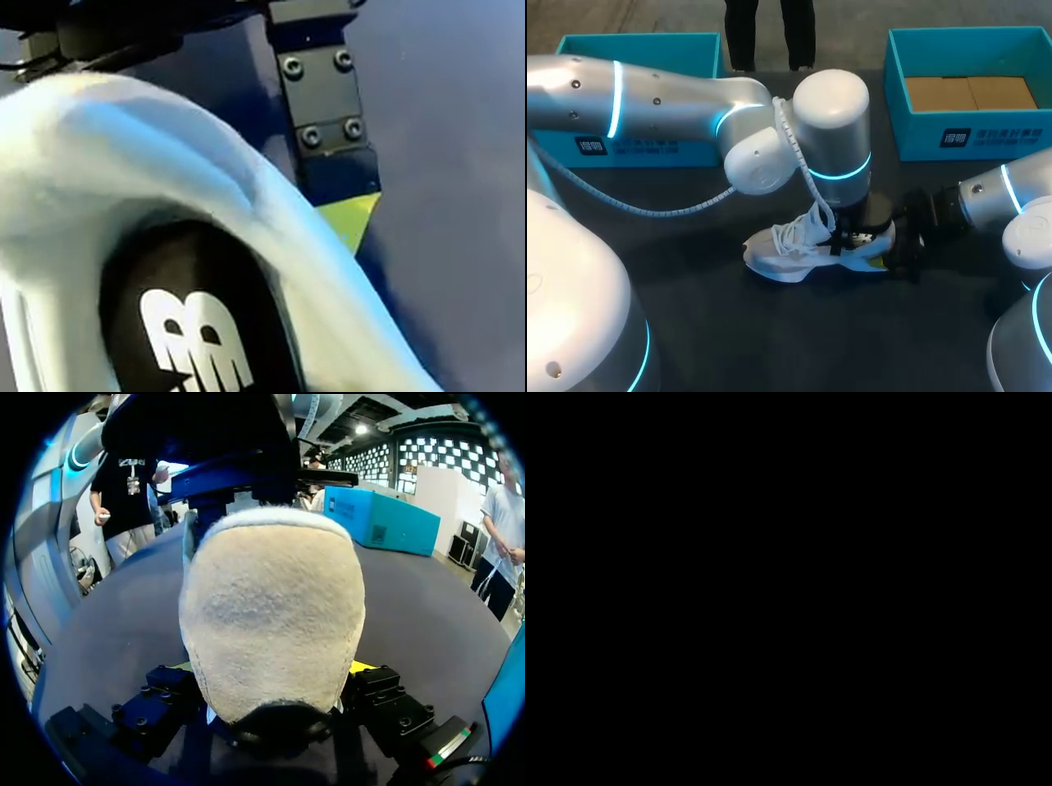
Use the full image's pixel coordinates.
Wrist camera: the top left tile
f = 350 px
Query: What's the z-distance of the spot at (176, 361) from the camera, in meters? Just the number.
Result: 0.093
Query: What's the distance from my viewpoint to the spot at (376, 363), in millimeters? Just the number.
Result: 68
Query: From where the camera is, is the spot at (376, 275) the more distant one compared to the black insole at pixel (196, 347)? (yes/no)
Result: Yes.
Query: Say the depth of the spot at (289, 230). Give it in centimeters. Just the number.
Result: 6.7
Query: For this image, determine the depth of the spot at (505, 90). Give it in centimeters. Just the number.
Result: 16.1
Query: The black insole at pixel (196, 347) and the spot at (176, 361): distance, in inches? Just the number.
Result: 0.3
